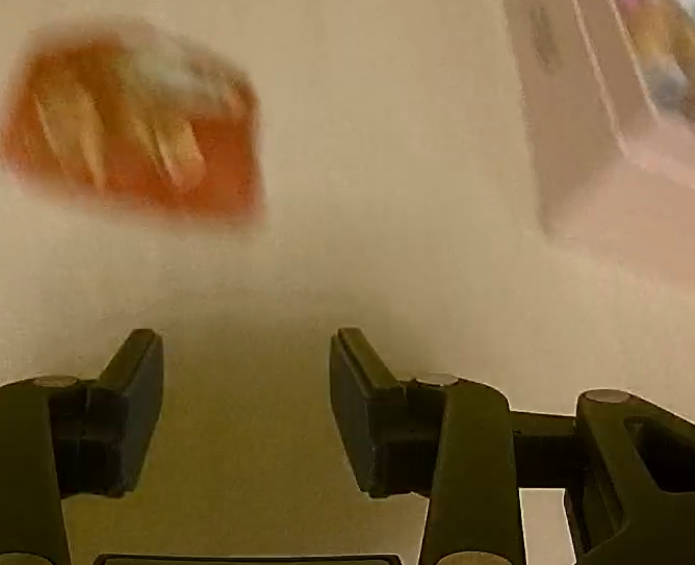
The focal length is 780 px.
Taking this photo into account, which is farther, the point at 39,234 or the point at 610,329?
the point at 610,329

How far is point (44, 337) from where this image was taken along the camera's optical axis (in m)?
0.20

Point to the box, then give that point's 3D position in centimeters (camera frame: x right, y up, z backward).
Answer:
[636, 116], at (10.3, 5.5, -25.9)

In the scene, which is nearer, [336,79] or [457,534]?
[457,534]

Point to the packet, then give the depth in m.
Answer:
(132, 121), 0.227 m

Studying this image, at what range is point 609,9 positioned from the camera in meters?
0.29

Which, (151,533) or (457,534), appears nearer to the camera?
(457,534)

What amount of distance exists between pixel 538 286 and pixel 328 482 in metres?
0.12

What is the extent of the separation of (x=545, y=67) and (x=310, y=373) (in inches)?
7.29

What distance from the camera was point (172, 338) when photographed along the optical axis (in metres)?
0.22

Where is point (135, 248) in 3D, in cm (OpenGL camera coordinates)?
(-6.3, 1.0, -22.7)

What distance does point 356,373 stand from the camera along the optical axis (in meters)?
0.12

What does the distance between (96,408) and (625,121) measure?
0.22 metres

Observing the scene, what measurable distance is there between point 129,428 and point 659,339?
0.24 meters

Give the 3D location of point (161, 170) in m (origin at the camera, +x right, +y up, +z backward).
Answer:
(-0.054, 0.033, -0.224)

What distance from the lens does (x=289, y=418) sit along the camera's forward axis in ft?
0.72

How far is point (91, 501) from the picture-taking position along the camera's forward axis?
0.18 m

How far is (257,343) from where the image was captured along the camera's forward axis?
0.23m

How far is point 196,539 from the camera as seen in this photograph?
18.9 cm
